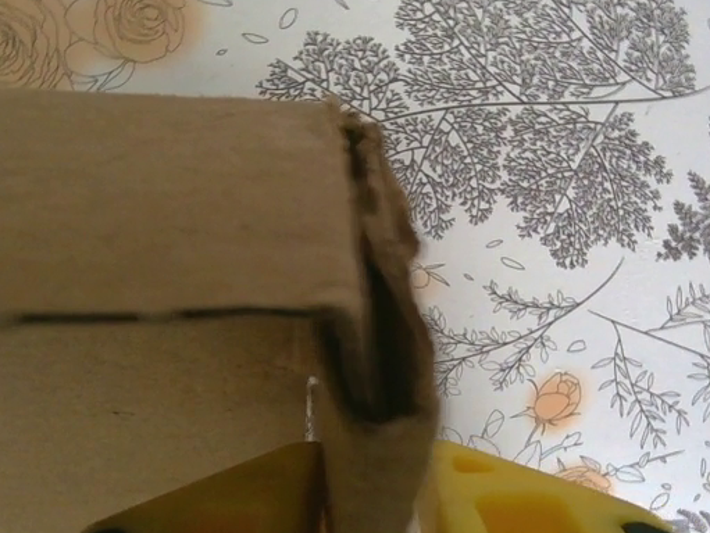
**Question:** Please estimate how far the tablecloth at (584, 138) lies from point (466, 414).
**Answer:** About 10.5 centimeters.

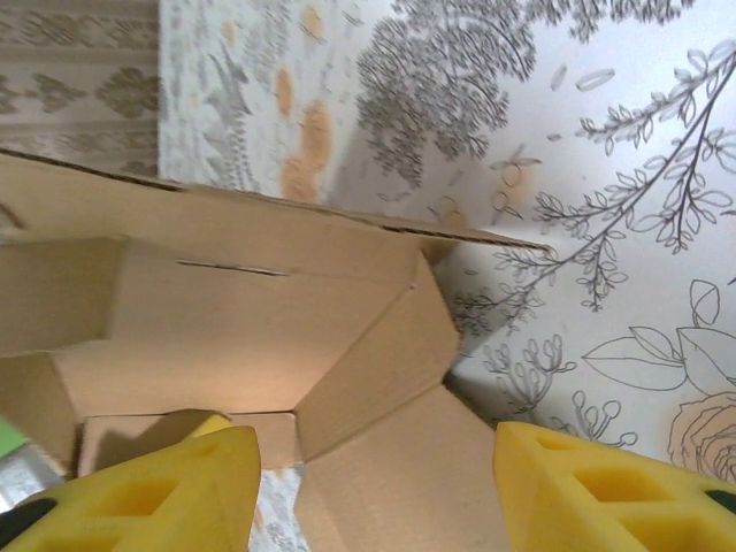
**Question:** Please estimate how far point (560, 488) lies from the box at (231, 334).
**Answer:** About 16.3 centimeters.

